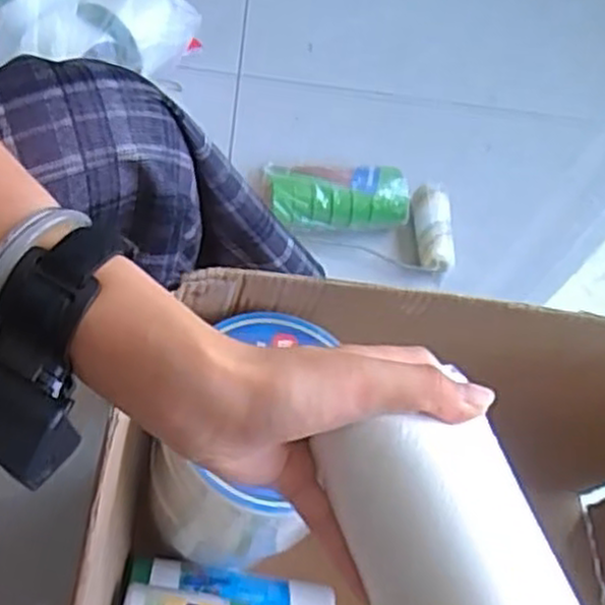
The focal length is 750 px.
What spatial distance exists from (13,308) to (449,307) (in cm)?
29.4

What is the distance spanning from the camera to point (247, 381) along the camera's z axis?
299 millimetres

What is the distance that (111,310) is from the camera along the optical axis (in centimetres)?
29.8

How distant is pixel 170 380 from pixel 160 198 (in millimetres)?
129

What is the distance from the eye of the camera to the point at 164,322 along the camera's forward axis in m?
0.30

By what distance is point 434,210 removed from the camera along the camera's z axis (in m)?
0.92

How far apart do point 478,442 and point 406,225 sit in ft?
1.94

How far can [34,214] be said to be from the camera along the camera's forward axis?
0.996 feet

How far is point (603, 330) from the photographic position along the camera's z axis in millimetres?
530

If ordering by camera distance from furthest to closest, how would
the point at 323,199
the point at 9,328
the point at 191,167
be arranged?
1. the point at 323,199
2. the point at 191,167
3. the point at 9,328

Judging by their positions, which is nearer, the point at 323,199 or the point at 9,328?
the point at 9,328

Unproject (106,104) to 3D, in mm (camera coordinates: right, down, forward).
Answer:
(-101, -102, 369)

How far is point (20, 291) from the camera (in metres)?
0.30

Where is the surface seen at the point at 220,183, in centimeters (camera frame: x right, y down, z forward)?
(-5.3, -7.6, 47.2)

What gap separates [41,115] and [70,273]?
10.5 centimetres

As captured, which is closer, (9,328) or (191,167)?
(9,328)

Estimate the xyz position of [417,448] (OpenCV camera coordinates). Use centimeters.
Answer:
(4.1, 5.3, 31.4)

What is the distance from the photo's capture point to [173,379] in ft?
0.97

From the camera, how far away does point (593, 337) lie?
1.767 ft

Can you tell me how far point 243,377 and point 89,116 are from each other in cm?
15.8

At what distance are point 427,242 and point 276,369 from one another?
627 millimetres

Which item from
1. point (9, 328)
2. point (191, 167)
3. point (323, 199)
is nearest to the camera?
point (9, 328)
